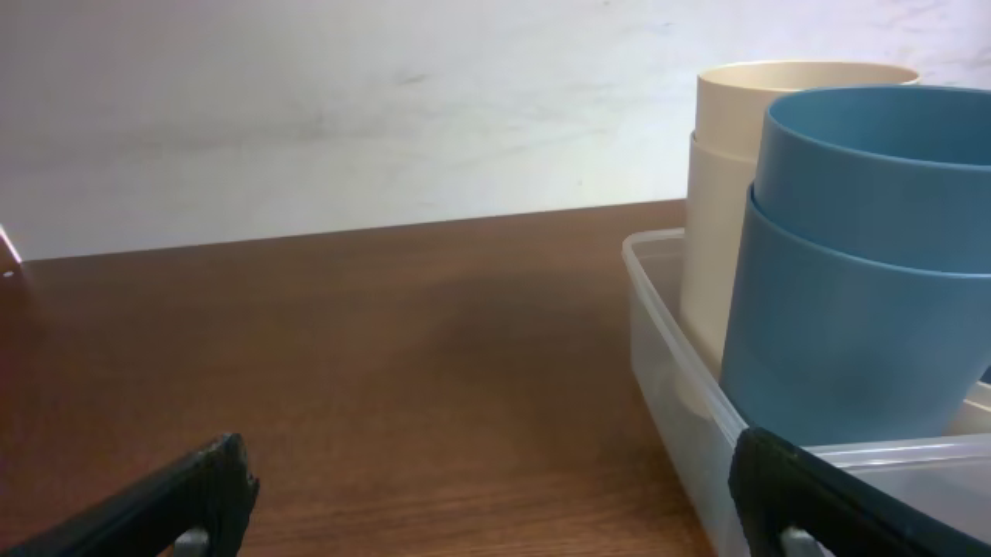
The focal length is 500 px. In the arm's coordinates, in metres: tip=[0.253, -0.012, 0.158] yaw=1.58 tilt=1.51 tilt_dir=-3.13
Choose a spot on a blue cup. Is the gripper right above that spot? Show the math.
Blue cup: at (867, 263)
Spot straight below the gripper: below the image
Gap right in the image: about 0.110 m
Gap up in the image: about 0.063 m
Image right, in the arm's axes = (cos(yaw), sin(yaw)) = (cos(1.58), sin(1.58)) = (-0.009, 1.000)
Image up, in the arm's axes = (-sin(yaw), cos(yaw)) = (-1.000, -0.009)
Move = gap right * image right + gap up * image up = 0.110 * (-0.009, 1.000) + 0.063 * (-1.000, -0.009) = (-0.064, 0.109) m
New position = tip + move = (0.253, -0.012) + (-0.064, 0.109) = (0.189, 0.097) m
Distance to move = sqrt((-0.064)^2 + 0.109^2) = 0.126 m
Lined up (within 0.02 m)? 0.126 >= 0.02, so no
